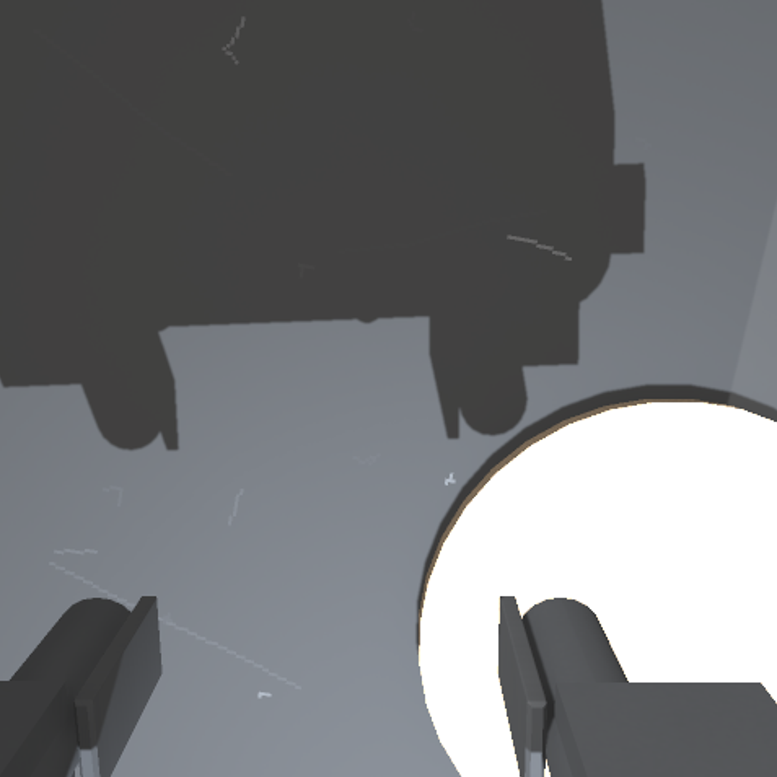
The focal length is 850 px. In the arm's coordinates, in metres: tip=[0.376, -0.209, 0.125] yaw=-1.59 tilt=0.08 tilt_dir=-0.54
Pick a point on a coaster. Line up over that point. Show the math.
Coaster: at (673, 574)
Going straight down, the gripper lands at: (336, 544)
Error right in the picture ≈ 0.061 m
Error up in the picture ≈ -0.006 m
Picture right, in the arm's axes = (cos(yaw), sin(yaw)) = (cos(-1.59), sin(-1.59)) = (-0.019, -1.000)
Picture up, in the arm's axes = (-sin(yaw), cos(yaw)) = (1.000, -0.019)
Move = error right × picture right + error up × picture up = 0.061 × (-0.019, -1.000) + (-0.006) × (1.000, -0.019) = (-0.007, -0.061) m
New position = tip + move = (0.376, -0.209) + (-0.007, -0.061) = (0.369, -0.270) m
Length of the move = √((-0.007)² + (-0.061)²) = 0.061 m
Lined up to begin with (within 0.02 m)? 0.061 ≥ 0.02, so no
